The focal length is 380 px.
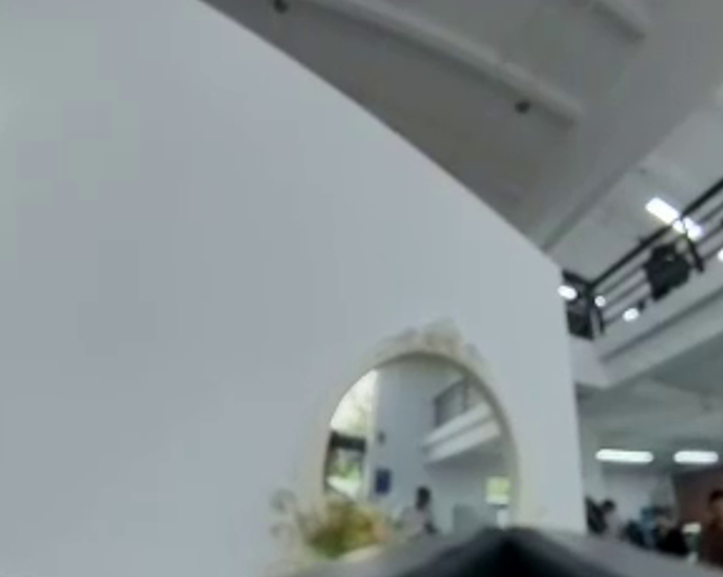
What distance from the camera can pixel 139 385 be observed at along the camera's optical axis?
75.2cm

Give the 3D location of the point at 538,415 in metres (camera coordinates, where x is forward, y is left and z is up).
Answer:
(0.886, -0.454, -0.335)

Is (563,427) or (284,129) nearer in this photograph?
(563,427)

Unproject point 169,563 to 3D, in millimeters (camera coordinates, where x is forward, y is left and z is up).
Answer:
(594, 382, -468)

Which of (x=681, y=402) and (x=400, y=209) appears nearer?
(x=400, y=209)

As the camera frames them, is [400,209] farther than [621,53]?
No

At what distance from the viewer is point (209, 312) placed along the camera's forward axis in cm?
86.1

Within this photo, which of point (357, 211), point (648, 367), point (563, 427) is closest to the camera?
point (563, 427)

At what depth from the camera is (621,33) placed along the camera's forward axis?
11.740ft

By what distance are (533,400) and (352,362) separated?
0.49 meters

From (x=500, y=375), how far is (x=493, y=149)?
5.09 meters

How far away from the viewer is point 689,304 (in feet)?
6.79

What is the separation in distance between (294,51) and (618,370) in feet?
17.30

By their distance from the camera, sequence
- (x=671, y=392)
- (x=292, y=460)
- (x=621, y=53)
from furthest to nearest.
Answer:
(x=621, y=53) → (x=671, y=392) → (x=292, y=460)

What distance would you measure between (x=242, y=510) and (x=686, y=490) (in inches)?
327.21

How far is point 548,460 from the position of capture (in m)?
0.82

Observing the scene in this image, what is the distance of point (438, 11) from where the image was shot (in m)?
4.10

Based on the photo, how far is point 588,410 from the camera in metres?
3.70

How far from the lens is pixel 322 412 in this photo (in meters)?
0.79

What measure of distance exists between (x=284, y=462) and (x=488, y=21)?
16.816 ft

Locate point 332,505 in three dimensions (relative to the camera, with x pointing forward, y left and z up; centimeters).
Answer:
(59.2, 6.5, -35.6)

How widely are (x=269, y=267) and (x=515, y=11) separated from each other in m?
4.76

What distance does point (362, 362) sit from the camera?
0.86 meters
